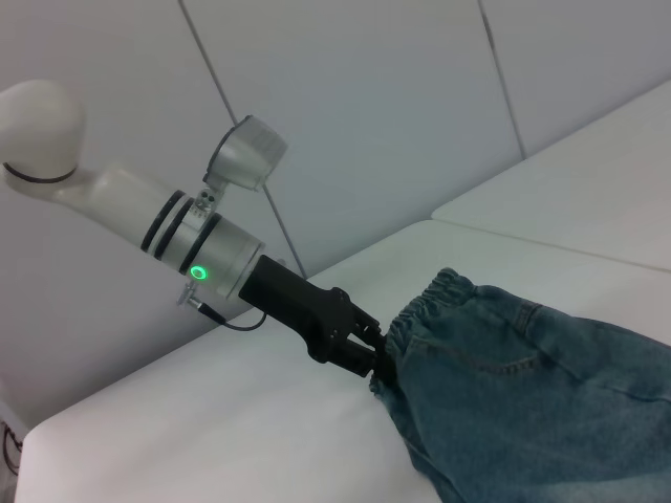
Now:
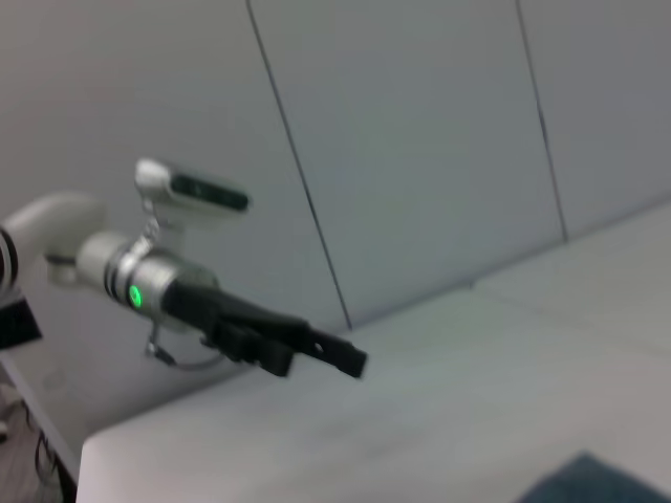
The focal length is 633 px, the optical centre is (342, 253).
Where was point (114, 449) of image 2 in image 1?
[61, 438]
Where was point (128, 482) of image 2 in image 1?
[75, 473]
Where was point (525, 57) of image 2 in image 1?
out of view
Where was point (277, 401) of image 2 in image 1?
[231, 365]
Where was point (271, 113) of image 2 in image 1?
[183, 49]
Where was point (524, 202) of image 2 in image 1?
[475, 121]
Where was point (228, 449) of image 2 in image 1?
[180, 423]
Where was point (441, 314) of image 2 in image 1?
[399, 251]
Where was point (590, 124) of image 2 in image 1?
[537, 27]
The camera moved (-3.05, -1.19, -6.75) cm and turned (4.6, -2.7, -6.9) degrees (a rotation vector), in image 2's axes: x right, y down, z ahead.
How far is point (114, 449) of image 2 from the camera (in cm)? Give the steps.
In image 1: (61, 438)
Lens distortion: small
With the camera's turn undone = (61, 438) rotated by (-4.6, 2.7, 6.9) degrees = (66, 456)
Shift in x = 66 - 114 = -48 px
Pixels from centre = 66 - 342 = -276 px
Depth = (focal length * move right - pixels from centre * move ahead) / shift = (633 * (-3.05) - (-276) * (-6.75)) / (-48) = (-1930.65 - 1863) / (-48) = -3793.65 / (-48) = 79.0 cm
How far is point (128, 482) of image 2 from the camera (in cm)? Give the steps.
In image 1: (75, 473)
Lens distortion: small
With the camera's turn undone = (75, 473) rotated by (-4.6, 2.7, 6.9) degrees = (75, 494)
Shift in x = 75 - 128 = -53 px
Pixels from centre = 75 - 342 = -267 px
Depth = (focal length * move right - pixels from centre * move ahead) / shift = (633 * (-3.05) - (-267) * (-6.75)) / (-53) = (-1930.65 - 1802.25) / (-53) = -3732.9 / (-53) = 70.4 cm
